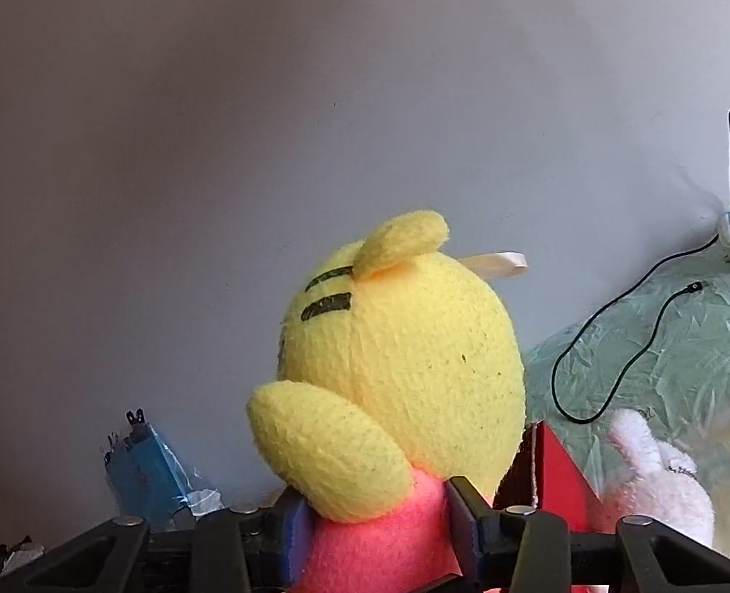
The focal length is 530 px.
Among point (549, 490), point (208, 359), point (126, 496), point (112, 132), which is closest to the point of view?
point (549, 490)

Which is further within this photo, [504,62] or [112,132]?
[112,132]

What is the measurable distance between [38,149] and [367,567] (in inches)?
38.41

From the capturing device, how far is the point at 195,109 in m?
0.705

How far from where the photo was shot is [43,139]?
800 mm

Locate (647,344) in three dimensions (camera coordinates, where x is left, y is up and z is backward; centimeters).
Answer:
(-29.7, -4.5, -50.5)

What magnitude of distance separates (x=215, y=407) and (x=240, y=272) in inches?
10.90

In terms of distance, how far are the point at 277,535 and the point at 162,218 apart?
777 mm

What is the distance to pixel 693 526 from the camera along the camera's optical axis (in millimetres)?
239

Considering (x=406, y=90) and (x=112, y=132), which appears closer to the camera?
(x=406, y=90)

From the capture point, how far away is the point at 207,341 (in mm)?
863

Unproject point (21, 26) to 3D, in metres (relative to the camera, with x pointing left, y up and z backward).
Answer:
(0.612, 0.503, -0.722)

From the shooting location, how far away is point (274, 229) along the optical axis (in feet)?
2.448

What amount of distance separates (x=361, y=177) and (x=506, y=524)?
0.621 metres

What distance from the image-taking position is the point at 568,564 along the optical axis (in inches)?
2.76

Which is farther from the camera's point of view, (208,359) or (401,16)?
(208,359)

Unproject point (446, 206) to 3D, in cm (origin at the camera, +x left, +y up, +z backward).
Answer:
(-10.2, 11.5, -66.6)

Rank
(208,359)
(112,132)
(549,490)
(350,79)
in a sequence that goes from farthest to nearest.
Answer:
(208,359)
(112,132)
(350,79)
(549,490)

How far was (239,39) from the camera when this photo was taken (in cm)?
64.6

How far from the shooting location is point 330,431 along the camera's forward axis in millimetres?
117

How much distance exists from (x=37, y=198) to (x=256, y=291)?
490mm

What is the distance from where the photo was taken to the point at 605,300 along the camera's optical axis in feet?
2.127

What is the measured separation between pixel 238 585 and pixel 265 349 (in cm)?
78.3
